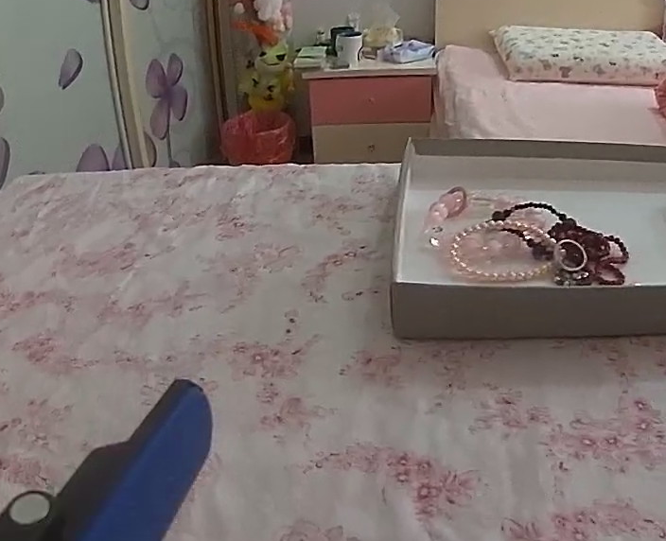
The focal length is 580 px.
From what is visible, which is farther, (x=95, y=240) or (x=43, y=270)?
(x=95, y=240)

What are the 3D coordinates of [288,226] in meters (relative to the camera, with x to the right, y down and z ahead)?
(-0.033, -0.031, 0.419)

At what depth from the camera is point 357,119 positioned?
2031 millimetres

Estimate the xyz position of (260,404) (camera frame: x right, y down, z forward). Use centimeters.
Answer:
(-3.6, 6.3, 27.2)

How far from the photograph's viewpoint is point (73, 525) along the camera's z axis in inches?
2.86

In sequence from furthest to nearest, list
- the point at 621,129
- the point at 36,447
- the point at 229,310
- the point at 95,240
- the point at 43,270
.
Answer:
the point at 621,129 > the point at 95,240 > the point at 43,270 > the point at 229,310 > the point at 36,447

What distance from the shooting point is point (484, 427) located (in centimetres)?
24.6

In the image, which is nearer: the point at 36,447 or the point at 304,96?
the point at 36,447

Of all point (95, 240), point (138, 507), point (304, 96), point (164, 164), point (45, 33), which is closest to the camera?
point (138, 507)

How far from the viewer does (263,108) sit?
85.68 inches

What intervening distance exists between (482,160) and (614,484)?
303mm

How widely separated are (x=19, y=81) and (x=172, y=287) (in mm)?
982

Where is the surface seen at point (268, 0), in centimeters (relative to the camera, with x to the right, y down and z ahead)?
(-27.0, -97.1, 196.3)

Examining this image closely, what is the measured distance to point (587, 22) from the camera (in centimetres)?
199.0

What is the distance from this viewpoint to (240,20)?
2.031 meters

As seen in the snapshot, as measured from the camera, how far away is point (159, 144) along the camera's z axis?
177.0 centimetres

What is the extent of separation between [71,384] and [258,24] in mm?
1991

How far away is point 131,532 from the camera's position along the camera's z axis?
0.082 metres

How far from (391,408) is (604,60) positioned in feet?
5.951

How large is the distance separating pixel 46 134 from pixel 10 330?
1022mm

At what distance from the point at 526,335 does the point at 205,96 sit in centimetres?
213.1

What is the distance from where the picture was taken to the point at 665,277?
12.65 inches

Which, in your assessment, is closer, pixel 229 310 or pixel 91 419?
pixel 91 419
